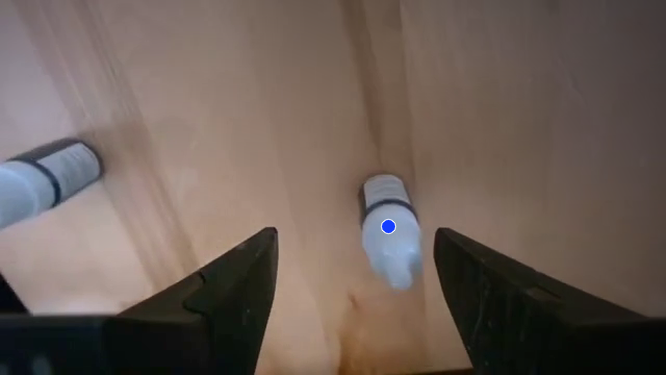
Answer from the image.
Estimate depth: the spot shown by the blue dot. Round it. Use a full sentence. Measured from the camera, the spot shown by the blue dot is 0.10 meters away.
